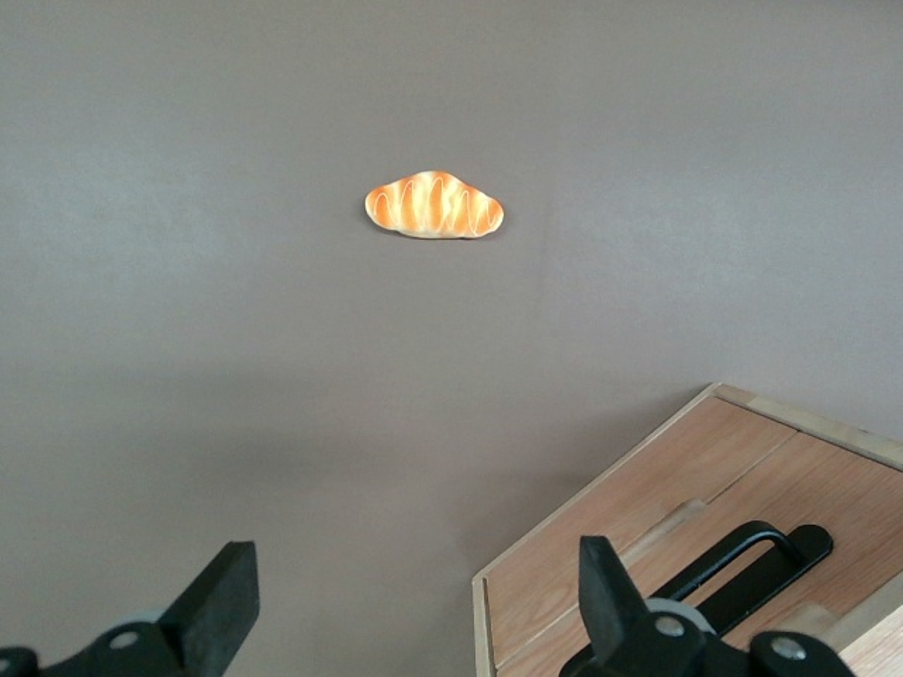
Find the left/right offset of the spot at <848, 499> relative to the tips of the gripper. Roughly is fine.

Right by 24 centimetres

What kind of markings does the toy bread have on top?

Thin, pale wavy lines

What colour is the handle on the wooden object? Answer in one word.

Black

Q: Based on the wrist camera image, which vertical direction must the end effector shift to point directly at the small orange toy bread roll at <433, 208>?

Up

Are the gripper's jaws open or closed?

The gripper's jaws are open.

